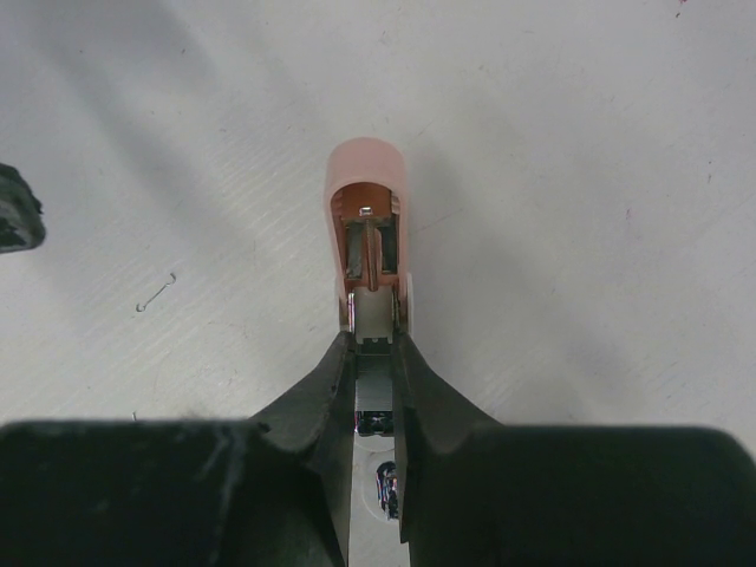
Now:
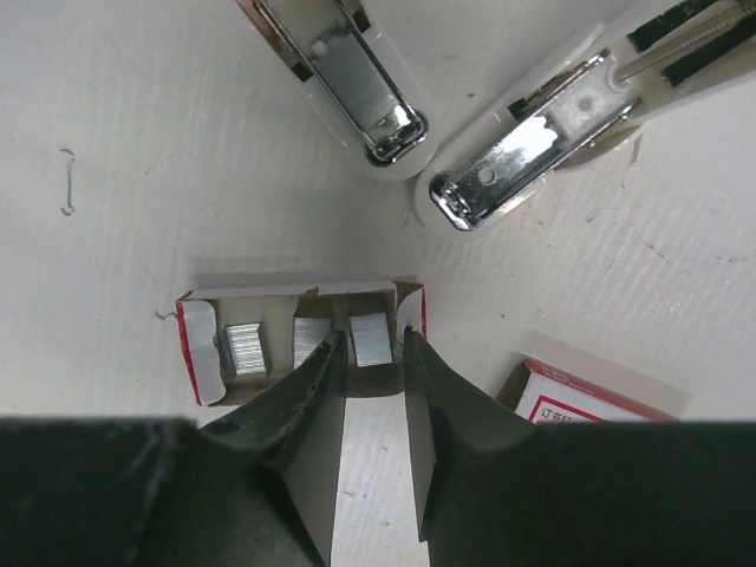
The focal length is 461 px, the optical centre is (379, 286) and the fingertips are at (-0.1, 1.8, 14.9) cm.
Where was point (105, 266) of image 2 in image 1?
[130, 357]
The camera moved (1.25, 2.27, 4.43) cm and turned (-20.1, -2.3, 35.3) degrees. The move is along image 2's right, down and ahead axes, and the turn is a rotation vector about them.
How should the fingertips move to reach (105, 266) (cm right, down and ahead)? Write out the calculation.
Same point in image 1: (130, 357)
Lens distortion: small
Without the rotation = (130, 357) rotated by (20.1, 2.3, -35.3) degrees = (197, 323)
Shift in x = 197 - 105 = 92 px
Pixels from centre = 197 - 379 = -182 px
Depth = (focal length × move right - pixels from centre × move ahead) / shift = (461 × 1.25 - (-182) × 4.43) / 92 = (576.25 - (-806.26)) / 92 = 1382.51 / 92 = 15.0 cm
Right of the camera = (x - centre x) × depth / focal length = (105 - 379) × 15.0 / 461 = -8.9 cm
Down from the camera = (y - centre y) × depth / focal length = (266 - 286) × 15.0 / 461 = -0.7 cm
From the fingertips = (right, down, depth) - fingertips = (-8.9, -0.7, 15.0) - (-0.1, 1.8, 14.9) = (-8.8, -2.5, 0.1) cm
Would the fingertips close on that exact spot? no
